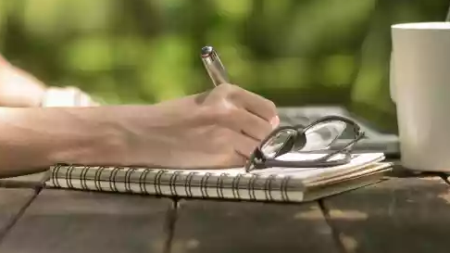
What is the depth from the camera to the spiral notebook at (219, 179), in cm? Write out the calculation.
Edge pixels: (44, 183), (391, 168)
True size across the view: about 27.2 cm
Size in pixels = sqrt((391 - 44)^2 + (183 - 168)^2) = 347 px
Focal length: about 1670 px
Distance = focal length * true size / size in pixels = 1670 * 27.2 / 347 = 130.9 cm
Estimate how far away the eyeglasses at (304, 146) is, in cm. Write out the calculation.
Edge pixels: (246, 169), (364, 132)
True size across the view: about 10.2 cm
Size in pixels = sqrt((364 - 246)^2 + (169 - 132)^2) = 124 px
Distance = focal length * true size / size in pixels = 1670 * 10.2 / 124 = 137.4 cm
